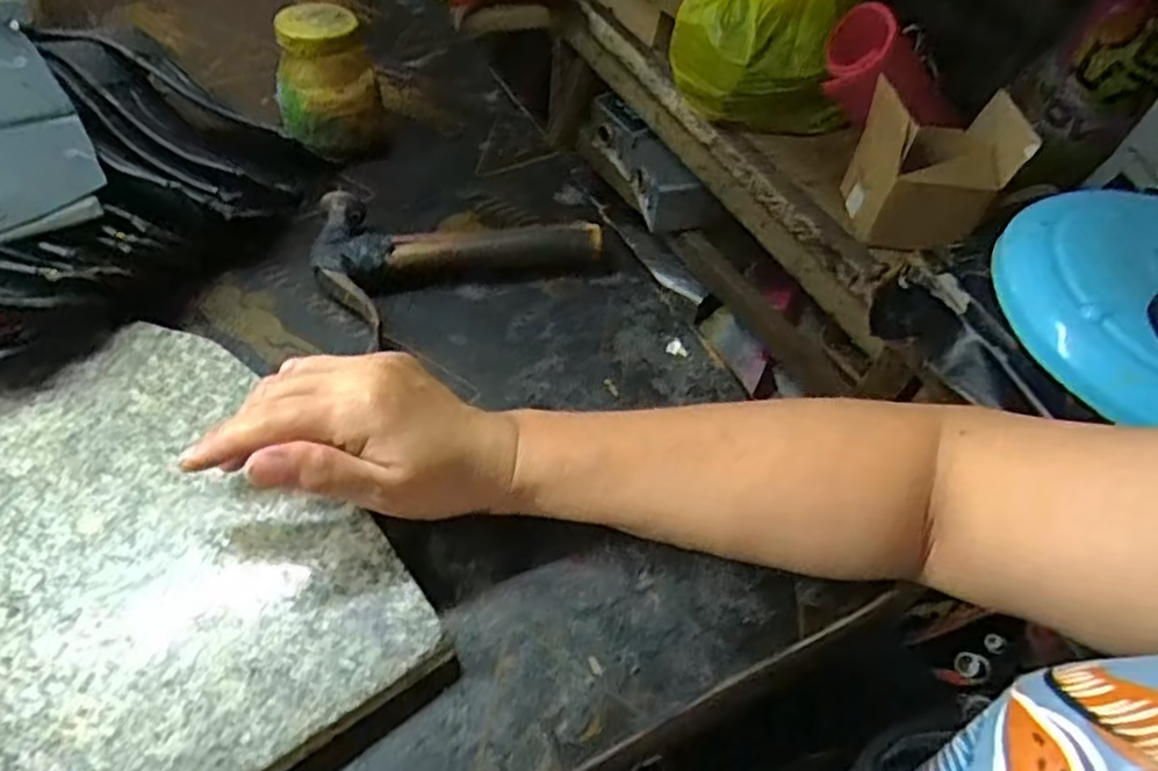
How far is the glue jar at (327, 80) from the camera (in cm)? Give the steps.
Endpoints: (326, 2), (332, 160)
Real size ≈ 11.5 cm
Size in the image = sqrt((332 - 326)^2 + (160 - 2)^2) = 158 px
Focal length ≈ 750 px
Distance from the camera = focal length * real size / size in the image = 750 * 11.5 / 158 = 54.6 cm
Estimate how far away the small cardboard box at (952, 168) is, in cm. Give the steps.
Endpoints: (853, 150), (1038, 149)
Real size ≈ 23.3 cm
Size in the image = sqrt((1038 - 853)^2 + (150 - 149)^2) = 185 px
Distance from the camera = focal length * real size / size in the image = 750 * 23.3 / 185 = 94.5 cm
